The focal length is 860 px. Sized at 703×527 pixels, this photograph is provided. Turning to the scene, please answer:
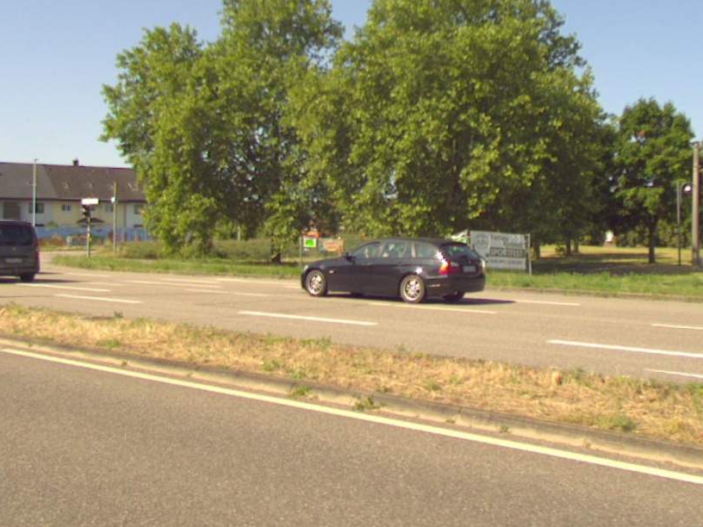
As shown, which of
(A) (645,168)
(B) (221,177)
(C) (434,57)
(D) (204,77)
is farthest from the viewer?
(A) (645,168)

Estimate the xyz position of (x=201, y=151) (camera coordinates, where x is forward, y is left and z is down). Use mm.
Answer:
(46916, 8296, -6025)

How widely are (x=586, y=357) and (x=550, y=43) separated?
100.0 feet

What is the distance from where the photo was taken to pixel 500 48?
3387 centimetres

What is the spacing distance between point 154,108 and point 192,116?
23.5 ft

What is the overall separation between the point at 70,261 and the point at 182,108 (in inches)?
358

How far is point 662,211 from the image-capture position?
52.3 metres

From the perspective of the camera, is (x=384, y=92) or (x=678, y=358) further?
(x=384, y=92)

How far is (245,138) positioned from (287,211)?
4281 mm

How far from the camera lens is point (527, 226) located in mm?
36561

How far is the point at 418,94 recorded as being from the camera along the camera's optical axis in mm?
35444

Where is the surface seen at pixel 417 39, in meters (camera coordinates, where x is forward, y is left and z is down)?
(35.28, -2.72, -9.07)

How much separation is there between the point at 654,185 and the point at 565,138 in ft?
86.8

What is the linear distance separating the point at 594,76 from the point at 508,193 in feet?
21.7

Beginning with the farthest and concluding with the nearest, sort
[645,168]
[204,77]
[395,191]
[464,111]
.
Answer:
1. [645,168]
2. [204,77]
3. [395,191]
4. [464,111]

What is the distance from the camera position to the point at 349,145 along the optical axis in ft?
128

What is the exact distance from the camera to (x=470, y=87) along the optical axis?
34621mm

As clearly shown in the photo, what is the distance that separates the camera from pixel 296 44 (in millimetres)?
52176

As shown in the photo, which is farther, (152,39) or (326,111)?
(152,39)

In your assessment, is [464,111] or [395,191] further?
[395,191]

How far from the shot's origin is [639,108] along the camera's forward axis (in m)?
54.3

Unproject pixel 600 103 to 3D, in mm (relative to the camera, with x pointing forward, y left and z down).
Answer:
(36341, -10574, -6605)

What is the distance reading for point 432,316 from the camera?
1541 cm
